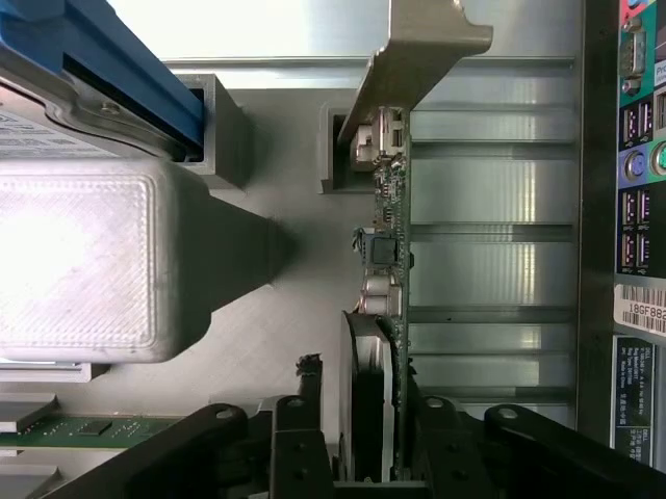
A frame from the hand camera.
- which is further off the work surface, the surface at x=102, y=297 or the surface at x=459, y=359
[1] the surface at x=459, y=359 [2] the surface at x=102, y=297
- 2
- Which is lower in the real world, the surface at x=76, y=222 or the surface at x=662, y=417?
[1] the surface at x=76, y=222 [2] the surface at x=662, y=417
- 2
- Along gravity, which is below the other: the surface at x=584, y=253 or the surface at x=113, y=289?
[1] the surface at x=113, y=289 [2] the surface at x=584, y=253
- 2
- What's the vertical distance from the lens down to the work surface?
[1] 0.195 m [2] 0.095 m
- 1
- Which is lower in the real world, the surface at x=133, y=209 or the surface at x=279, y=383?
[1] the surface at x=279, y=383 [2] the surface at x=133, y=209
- 1
